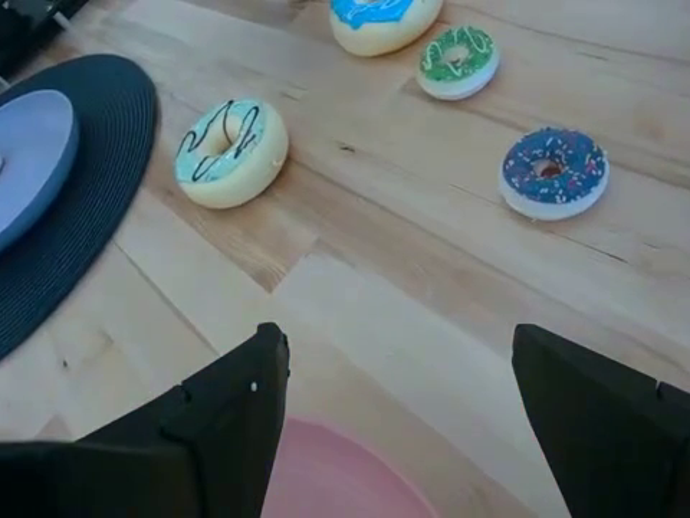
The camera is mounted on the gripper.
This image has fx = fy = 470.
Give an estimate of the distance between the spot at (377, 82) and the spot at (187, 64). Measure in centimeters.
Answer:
Somewhere around 20.9 centimeters.
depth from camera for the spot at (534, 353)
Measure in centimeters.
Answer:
About 9.4 centimeters from the camera.
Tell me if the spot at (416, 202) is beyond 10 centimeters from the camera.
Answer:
Yes
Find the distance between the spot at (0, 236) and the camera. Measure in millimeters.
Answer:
Estimated at 371 millimeters.
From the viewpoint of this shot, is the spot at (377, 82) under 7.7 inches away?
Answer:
No
